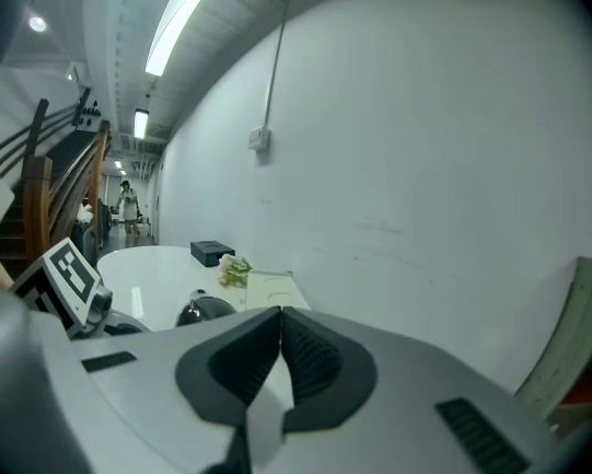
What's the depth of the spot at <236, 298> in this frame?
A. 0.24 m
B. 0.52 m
B
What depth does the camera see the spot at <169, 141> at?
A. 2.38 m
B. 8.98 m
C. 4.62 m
A
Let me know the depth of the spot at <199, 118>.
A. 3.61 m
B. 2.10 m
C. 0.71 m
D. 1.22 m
D
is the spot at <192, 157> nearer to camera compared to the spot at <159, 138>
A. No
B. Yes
B
